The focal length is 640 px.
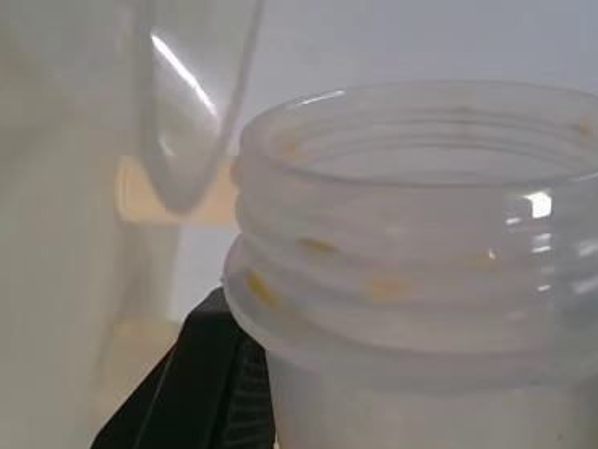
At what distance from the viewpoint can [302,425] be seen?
76 millimetres

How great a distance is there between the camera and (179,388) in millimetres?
67

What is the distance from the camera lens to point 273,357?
0.072 meters

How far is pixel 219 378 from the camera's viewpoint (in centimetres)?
6.7

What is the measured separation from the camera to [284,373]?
0.240 feet

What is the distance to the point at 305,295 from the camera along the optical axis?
7.0 centimetres
